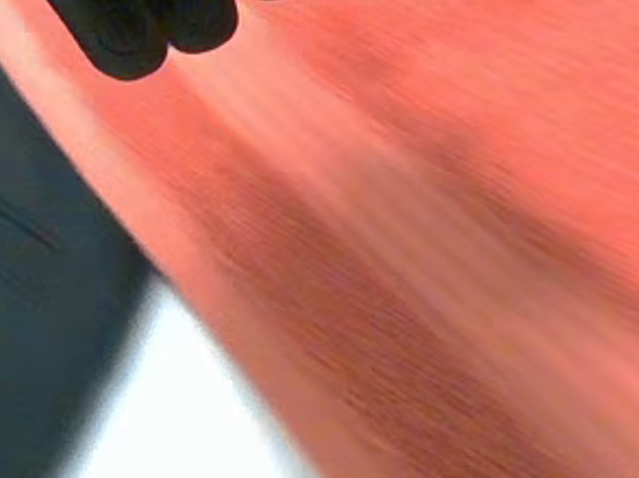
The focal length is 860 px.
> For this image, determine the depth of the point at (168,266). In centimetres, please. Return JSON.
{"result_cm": 24.7}
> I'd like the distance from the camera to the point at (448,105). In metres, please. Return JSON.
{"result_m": 0.246}
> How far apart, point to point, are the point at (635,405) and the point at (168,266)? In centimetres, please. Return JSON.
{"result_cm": 13.0}
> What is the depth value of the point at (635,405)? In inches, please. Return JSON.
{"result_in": 7.2}
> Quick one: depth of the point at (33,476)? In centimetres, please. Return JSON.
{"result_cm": 23.1}
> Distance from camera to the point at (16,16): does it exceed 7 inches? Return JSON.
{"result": true}
